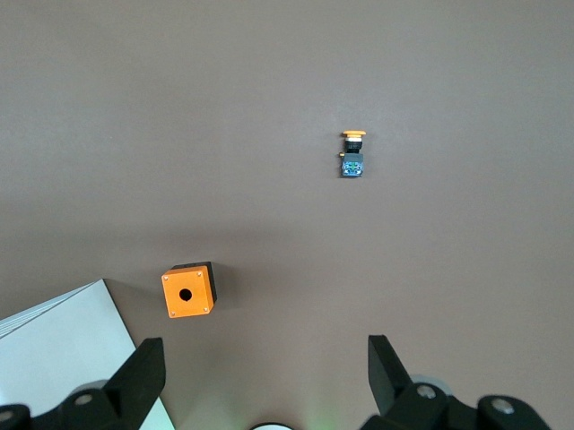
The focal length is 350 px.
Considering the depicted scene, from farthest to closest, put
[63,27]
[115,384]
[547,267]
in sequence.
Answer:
[547,267], [63,27], [115,384]

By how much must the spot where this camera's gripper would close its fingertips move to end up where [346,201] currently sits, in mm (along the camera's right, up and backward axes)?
(114, 87, -459)

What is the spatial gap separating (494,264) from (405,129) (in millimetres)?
298

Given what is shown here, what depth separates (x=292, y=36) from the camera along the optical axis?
586mm

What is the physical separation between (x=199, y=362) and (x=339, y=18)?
2.217 ft

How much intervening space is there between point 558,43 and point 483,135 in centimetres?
18.8

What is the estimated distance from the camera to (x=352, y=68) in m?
0.591

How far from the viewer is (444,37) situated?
1.906ft

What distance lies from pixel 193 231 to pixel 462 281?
19.87 inches

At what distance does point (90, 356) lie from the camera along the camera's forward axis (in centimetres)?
53.9

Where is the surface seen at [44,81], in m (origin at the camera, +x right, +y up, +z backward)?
(-0.430, 0.238, -0.605)

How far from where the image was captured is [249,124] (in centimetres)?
60.9

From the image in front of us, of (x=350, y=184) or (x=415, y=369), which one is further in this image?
(x=415, y=369)

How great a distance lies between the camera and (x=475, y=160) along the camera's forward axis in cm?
60.8

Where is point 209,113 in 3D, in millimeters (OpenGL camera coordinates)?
(-139, 181, -607)

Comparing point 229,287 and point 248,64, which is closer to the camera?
point 248,64

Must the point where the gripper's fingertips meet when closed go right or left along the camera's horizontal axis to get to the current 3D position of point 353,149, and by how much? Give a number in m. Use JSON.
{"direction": "right", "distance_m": 0.120}

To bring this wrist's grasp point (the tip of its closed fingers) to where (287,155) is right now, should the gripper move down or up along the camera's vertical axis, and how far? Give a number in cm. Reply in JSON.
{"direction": "up", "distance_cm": 16.8}

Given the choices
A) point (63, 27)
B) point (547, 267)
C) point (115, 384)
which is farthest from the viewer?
point (547, 267)

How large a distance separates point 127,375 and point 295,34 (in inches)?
23.47

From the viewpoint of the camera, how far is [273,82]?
1.961 ft

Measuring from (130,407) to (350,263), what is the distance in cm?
54.6

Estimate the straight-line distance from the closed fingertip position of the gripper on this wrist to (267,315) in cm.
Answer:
50.8

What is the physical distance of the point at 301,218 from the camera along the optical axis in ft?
2.061

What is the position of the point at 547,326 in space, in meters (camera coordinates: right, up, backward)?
(0.486, -0.208, -0.646)

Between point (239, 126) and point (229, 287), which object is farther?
point (229, 287)

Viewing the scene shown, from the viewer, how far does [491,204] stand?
2.027 ft
